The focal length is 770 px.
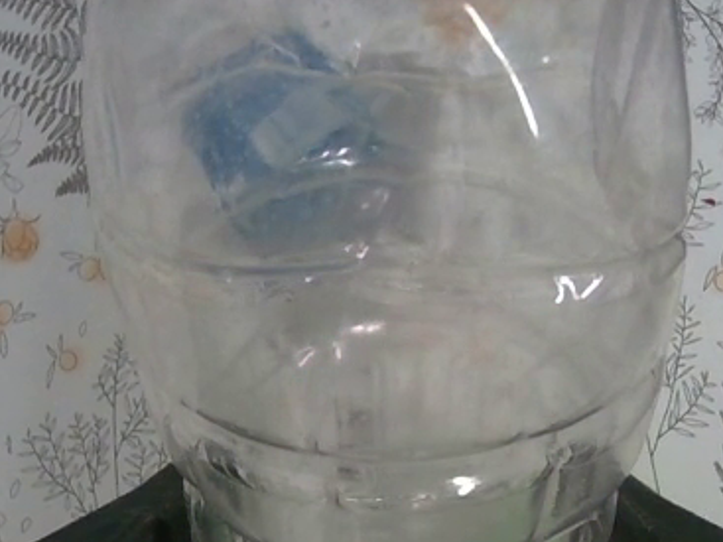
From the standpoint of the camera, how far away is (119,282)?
0.322m

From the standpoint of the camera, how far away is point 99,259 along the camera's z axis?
1.085 ft

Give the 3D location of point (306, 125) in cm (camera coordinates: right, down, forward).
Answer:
(-2.1, -5.6, 31.0)

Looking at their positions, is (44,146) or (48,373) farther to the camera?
(44,146)

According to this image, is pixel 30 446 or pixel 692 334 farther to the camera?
pixel 30 446

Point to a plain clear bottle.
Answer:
[383, 233]

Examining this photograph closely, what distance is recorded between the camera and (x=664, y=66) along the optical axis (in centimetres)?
30.3

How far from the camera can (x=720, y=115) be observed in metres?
0.298

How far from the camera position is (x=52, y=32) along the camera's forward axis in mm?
356

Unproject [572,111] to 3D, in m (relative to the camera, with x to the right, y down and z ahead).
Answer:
(0.082, -0.061, 0.303)

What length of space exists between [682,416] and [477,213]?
10.9 cm

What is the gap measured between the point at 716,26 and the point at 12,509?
343mm

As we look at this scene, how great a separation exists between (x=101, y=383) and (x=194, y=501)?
0.225 meters

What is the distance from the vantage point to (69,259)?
13.14 inches

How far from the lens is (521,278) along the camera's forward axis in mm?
294

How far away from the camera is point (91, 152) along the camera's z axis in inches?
13.28

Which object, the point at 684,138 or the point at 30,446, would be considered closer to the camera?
the point at 684,138
